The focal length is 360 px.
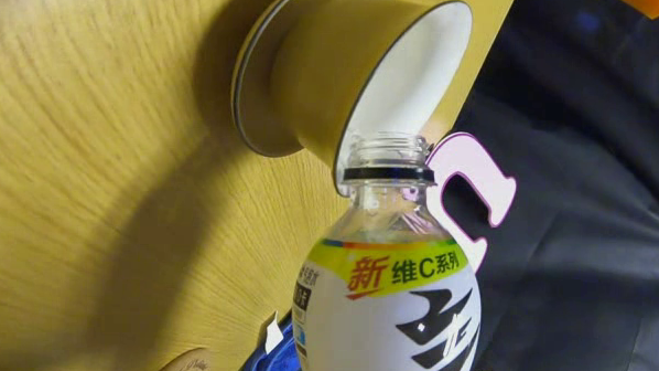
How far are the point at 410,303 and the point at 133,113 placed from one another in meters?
0.10

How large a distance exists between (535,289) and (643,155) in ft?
1.94

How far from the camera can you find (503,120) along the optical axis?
83.8 cm

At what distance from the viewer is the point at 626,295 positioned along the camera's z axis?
573mm

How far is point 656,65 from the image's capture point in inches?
21.80

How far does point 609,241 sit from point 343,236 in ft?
2.88

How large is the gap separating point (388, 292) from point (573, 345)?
2.571ft

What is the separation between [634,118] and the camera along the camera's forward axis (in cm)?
69.7

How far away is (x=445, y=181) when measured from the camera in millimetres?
790

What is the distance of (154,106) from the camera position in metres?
0.10

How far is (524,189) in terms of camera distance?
2.478 feet

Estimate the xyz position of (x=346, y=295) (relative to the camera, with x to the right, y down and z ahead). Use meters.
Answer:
(0.004, 0.033, 0.088)

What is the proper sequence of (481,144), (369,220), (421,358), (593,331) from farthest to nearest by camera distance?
(481,144)
(593,331)
(369,220)
(421,358)

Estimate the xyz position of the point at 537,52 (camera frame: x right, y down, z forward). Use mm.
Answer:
(539, -448, 788)

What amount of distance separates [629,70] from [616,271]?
60.7 cm

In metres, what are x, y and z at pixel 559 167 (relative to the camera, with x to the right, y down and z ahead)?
(0.576, -0.076, 0.760)

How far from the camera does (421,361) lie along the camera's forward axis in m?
0.08

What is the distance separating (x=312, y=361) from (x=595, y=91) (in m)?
1.03

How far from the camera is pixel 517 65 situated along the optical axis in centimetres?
81.1

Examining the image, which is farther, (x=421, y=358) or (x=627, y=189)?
(x=627, y=189)

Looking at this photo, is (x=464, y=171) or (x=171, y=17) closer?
(x=171, y=17)

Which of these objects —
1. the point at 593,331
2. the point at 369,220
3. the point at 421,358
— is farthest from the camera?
the point at 593,331
